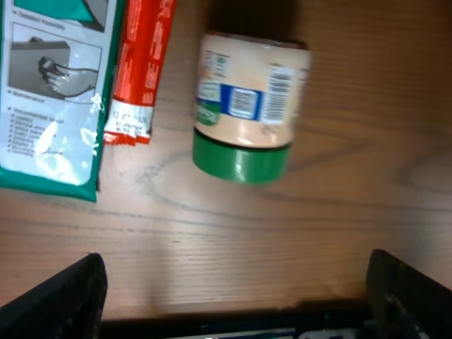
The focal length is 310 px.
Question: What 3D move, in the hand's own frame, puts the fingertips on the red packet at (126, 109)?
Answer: 7.4 centimeters left, 2.0 centimeters up, 13.6 centimeters forward.

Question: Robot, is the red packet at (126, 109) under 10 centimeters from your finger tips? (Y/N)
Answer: N.

